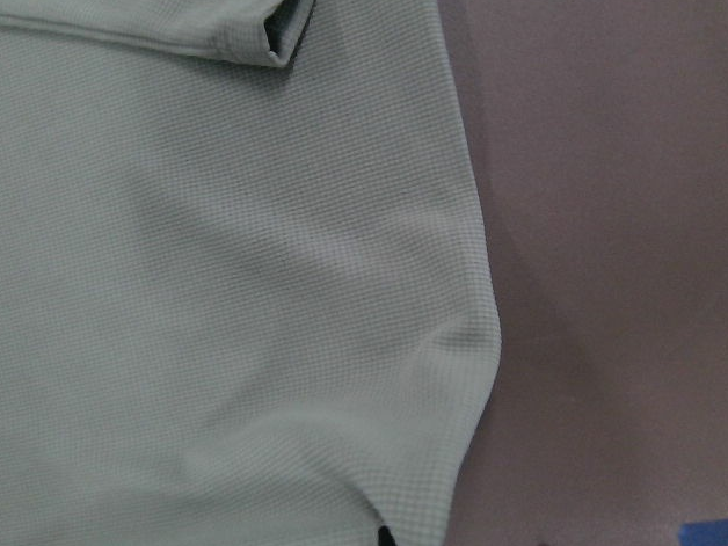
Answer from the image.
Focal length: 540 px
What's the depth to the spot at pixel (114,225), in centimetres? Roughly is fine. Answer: roughly 22 centimetres
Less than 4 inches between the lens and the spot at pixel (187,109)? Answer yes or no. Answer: no
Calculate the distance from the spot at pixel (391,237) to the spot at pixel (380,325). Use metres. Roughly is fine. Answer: roughly 0.03 metres
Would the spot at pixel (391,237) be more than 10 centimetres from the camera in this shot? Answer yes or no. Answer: yes
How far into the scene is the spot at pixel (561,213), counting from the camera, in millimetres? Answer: roughly 197 millimetres
